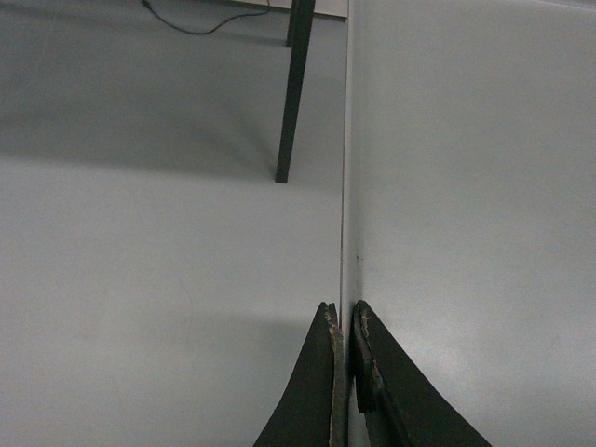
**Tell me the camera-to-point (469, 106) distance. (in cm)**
14.8

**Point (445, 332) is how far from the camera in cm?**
10.9

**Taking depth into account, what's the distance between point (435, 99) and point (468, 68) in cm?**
1.9

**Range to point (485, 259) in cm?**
11.9

